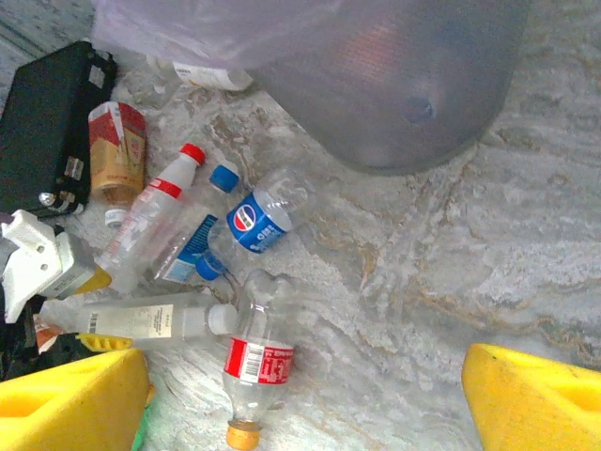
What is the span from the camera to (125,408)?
3.30 inches

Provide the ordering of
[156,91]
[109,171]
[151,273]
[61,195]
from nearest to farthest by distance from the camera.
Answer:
1. [151,273]
2. [109,171]
3. [61,195]
4. [156,91]

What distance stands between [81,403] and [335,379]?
30.7cm

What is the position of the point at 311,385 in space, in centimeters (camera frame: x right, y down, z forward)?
(0.9, 15.4, 35.3)

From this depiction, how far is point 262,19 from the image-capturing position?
0.485 ft

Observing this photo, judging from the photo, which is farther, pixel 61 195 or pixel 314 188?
pixel 61 195

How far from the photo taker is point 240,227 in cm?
37.0

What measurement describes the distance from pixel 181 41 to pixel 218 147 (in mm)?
339

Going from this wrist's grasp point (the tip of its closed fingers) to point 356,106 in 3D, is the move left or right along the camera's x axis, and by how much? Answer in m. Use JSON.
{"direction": "right", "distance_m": 0.038}

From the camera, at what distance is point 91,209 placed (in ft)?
1.882

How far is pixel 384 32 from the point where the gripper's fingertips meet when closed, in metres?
0.167

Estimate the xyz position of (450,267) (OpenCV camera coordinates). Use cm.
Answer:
(13.4, 3.7, 33.0)

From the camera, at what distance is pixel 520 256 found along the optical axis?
12.16 inches

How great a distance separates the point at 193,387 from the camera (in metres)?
0.406

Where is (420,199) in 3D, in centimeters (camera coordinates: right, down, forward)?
(11.6, -2.6, 35.9)

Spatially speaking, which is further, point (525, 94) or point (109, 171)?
point (109, 171)

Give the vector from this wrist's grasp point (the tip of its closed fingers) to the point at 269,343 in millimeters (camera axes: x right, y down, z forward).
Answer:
(-30, 71, 238)

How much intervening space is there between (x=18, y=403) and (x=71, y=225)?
602 mm

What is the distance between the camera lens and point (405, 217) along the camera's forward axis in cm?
36.0

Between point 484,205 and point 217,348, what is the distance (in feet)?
1.025

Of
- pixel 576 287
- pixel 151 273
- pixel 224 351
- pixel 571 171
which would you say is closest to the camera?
pixel 576 287

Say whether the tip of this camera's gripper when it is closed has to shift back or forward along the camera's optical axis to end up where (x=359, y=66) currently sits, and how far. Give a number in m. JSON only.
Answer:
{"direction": "forward", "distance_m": 0.120}

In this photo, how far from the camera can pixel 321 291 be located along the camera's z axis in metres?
0.375

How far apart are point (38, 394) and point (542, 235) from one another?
347 mm

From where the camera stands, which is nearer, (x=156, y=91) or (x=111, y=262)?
(x=111, y=262)

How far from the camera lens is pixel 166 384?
0.423 metres

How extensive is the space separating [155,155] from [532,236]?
491 mm
